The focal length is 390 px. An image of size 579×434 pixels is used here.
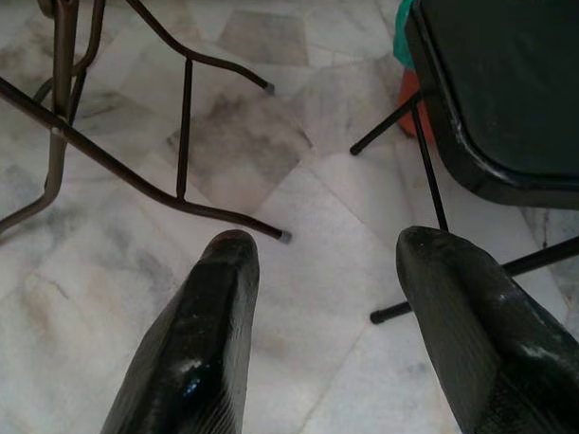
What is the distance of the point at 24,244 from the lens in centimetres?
80.6

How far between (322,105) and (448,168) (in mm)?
628

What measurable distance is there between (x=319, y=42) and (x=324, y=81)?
16.6 cm

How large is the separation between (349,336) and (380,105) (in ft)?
1.984

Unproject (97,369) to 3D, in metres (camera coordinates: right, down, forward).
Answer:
(-0.345, 0.272, 0.685)

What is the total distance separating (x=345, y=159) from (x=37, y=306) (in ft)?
2.353

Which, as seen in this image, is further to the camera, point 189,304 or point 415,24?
point 415,24

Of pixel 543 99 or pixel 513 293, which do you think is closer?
pixel 513 293

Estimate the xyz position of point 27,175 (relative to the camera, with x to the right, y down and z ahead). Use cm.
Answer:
(-61.5, -9.7, 89.3)

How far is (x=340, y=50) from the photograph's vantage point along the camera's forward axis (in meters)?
1.116

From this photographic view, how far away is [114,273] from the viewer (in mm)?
773

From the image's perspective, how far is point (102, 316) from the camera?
73.1 centimetres

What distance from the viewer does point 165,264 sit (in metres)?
0.782

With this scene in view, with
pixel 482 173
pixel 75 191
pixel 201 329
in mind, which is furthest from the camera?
pixel 75 191

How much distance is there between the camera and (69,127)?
0.538m

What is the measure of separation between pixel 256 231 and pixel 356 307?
0.257 m

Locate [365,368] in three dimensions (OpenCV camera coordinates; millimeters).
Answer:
(136, 272, 692)

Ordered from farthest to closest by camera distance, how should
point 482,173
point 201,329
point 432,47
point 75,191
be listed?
1. point 75,191
2. point 432,47
3. point 482,173
4. point 201,329

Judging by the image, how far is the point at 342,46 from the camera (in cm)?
112.6

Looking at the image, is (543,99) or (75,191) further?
(75,191)

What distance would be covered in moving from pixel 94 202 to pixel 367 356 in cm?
66.4

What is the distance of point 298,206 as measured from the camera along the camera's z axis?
2.792 ft

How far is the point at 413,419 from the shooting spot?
2.141ft
